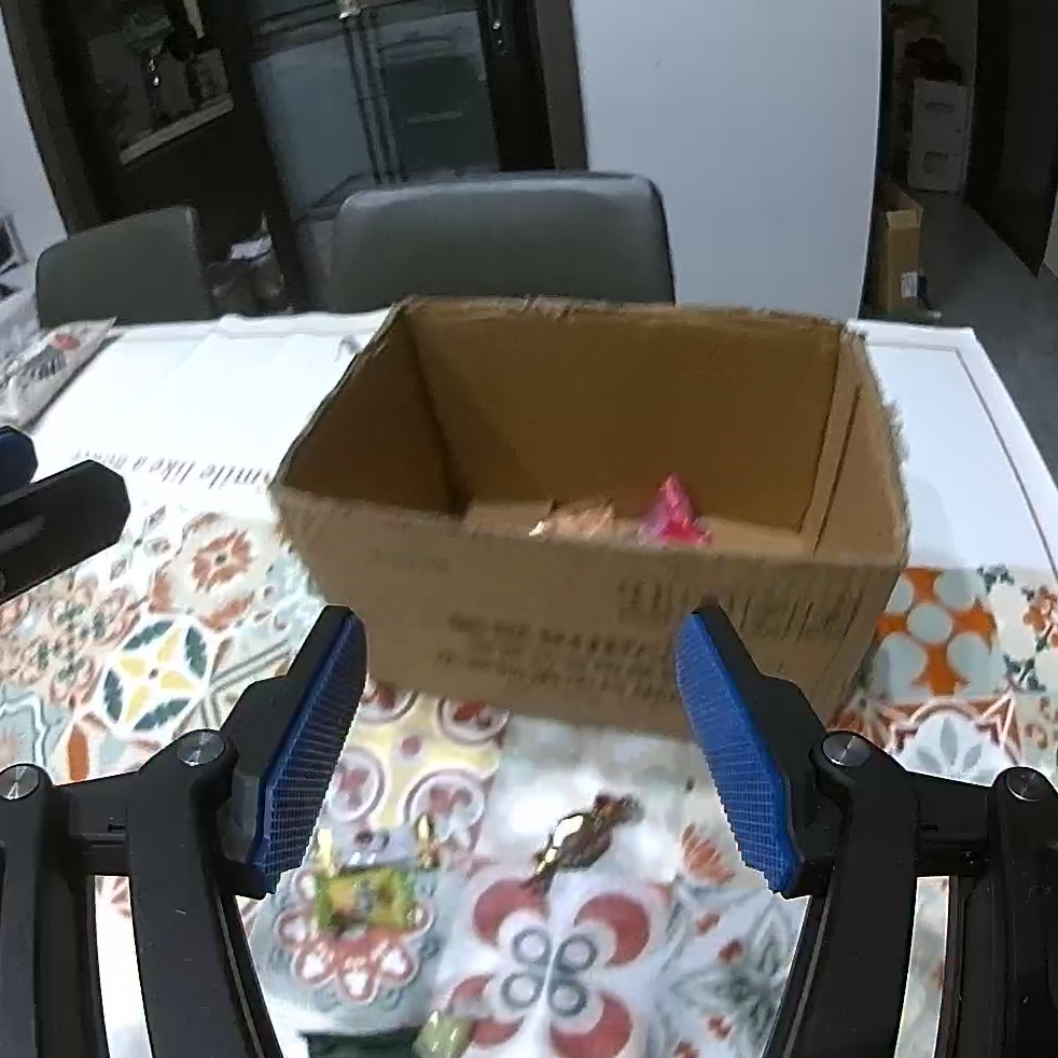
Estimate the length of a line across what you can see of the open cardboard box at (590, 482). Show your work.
Physical span ≈ 20.1 cm
Edge pixels: (573, 722), (604, 302)
Apparent span = √((604 - 573)² + (722 - 302)²) = 421 px
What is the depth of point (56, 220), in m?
1.594
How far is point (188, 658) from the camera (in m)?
0.363
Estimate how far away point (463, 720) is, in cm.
31.8
